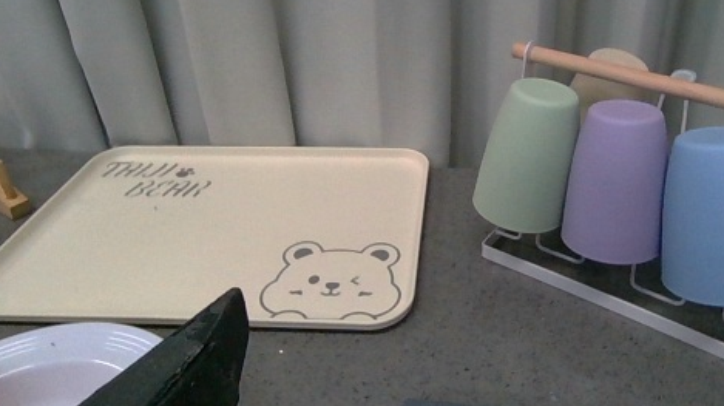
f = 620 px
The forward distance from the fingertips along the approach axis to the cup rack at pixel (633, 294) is 30cm.
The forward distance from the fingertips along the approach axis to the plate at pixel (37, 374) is 21cm.
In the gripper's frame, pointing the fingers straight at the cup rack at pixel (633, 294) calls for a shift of 15cm to the right and 26cm down.
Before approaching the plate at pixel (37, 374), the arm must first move 28cm to the left and 26cm down.
